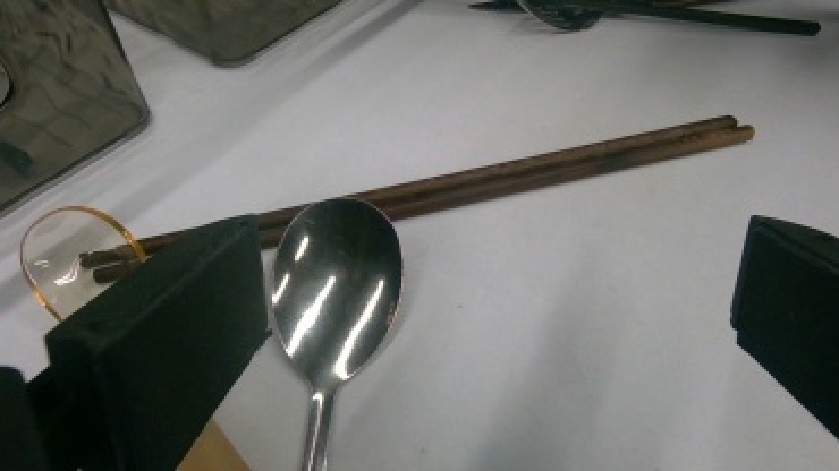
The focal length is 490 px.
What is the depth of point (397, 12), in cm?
25.5
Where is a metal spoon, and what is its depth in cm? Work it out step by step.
Position in the image: (339, 268)
Endpoints: (277, 335), (384, 335)
Span in the image = 384 - 277 = 107 px
Real span ~ 2.8 cm
Distance from the camera = focal length * real span / span in the image = 490 * 2.8 / 107 = 12.8 cm
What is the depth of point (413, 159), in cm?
18.9
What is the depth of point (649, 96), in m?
0.233
